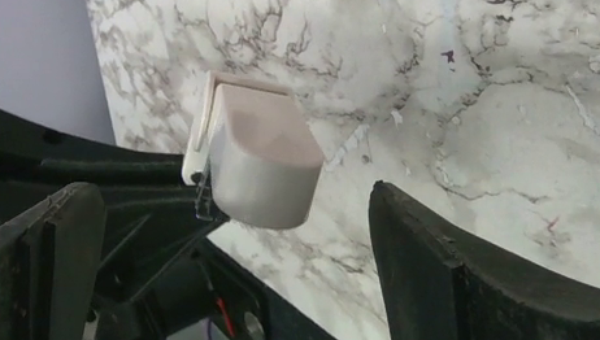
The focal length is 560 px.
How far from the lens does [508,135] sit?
0.759 ft

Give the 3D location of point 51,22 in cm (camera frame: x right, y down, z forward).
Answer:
(-30.5, -18.0, 65.5)

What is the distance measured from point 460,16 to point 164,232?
0.489 feet

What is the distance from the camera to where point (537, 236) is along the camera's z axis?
237 mm

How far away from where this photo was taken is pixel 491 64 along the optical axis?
0.23m

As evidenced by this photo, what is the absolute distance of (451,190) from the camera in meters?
0.27

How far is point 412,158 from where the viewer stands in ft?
0.92

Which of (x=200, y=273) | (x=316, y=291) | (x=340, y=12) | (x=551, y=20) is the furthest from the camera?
(x=200, y=273)

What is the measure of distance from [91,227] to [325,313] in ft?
0.94

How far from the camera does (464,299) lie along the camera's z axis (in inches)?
3.37

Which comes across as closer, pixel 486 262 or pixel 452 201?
pixel 486 262

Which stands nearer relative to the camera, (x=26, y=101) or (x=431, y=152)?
(x=431, y=152)

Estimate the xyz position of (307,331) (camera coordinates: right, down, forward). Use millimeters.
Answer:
(4, 120, 432)

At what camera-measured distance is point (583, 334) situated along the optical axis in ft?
0.18

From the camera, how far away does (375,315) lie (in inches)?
13.79

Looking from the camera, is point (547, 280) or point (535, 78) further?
point (535, 78)

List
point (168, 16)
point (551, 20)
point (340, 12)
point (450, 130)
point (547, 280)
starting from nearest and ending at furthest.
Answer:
point (547, 280), point (551, 20), point (450, 130), point (340, 12), point (168, 16)

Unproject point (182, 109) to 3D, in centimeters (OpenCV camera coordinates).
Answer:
(-10.4, -5.4, 49.0)

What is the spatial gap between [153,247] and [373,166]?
127mm

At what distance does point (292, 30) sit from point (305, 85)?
0.03 m

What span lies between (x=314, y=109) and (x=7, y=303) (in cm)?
25.3

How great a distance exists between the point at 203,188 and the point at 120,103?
0.46 meters

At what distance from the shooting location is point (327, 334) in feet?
1.33
